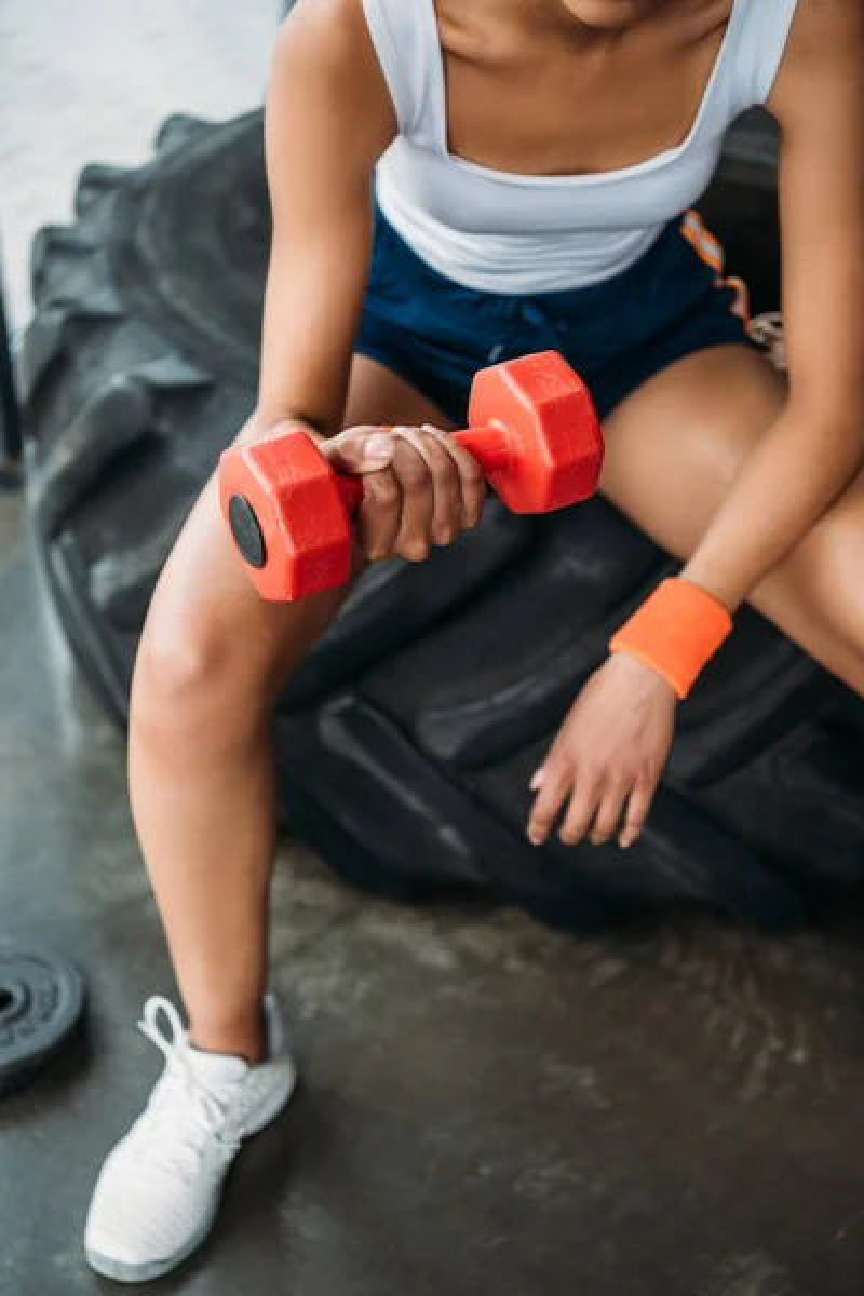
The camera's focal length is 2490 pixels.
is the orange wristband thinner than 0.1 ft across nope
